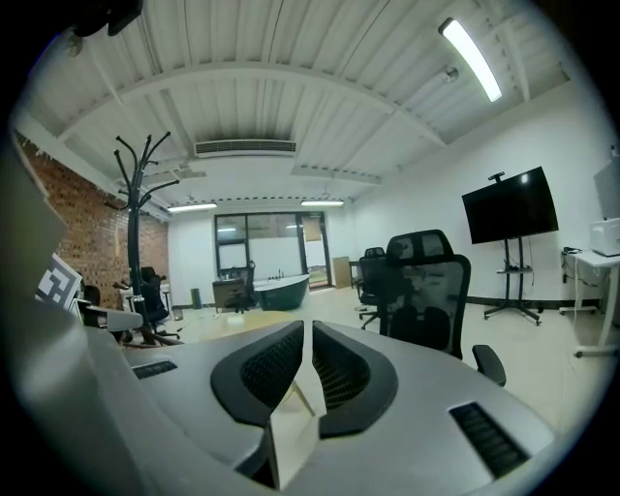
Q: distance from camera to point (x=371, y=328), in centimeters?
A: 277.9
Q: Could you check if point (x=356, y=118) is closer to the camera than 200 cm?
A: No.
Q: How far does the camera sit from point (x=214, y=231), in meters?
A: 5.893
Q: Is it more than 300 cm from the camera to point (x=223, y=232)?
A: Yes.
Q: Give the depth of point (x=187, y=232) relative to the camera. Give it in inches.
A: 210.3
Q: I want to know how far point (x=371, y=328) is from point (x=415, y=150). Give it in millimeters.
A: 4978
